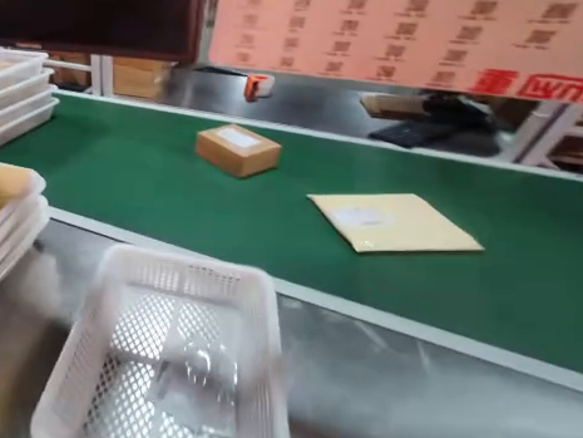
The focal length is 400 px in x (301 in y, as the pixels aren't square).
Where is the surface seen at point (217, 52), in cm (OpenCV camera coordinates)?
(-6.9, -27.1, 48.6)

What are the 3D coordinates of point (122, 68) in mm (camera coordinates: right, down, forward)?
(-659, -856, 1575)

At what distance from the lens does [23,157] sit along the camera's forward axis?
1155 mm

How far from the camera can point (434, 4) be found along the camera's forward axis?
441 millimetres

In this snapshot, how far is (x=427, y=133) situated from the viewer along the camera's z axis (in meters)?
1.863

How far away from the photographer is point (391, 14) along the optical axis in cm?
45.0

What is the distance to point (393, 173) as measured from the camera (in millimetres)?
1675

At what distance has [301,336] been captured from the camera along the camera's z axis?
3.166 ft

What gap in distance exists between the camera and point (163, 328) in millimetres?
837

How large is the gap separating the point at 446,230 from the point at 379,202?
0.145 metres

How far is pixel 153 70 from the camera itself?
5.145 ft

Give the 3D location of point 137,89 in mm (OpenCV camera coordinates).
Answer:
(-588, -715, 1600)

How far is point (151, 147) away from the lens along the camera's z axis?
54.80 inches
